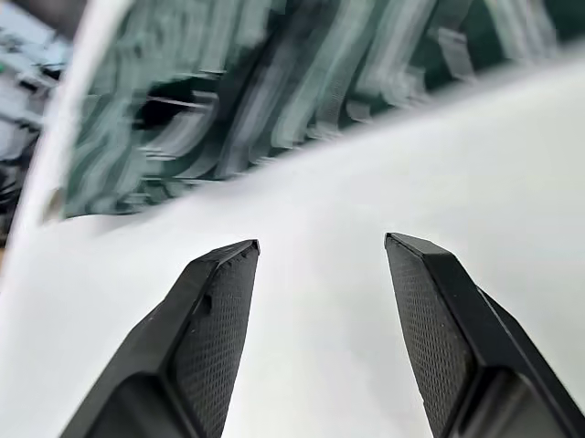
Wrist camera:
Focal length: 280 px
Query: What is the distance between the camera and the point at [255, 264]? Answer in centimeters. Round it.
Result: 9cm.
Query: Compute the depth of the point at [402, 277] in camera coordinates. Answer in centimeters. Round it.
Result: 9cm.
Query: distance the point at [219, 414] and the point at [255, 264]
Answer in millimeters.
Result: 43mm.
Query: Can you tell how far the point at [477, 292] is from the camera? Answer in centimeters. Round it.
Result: 6cm.
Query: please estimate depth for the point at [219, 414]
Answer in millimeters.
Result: 68mm.
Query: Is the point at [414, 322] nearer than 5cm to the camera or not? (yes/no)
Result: No.
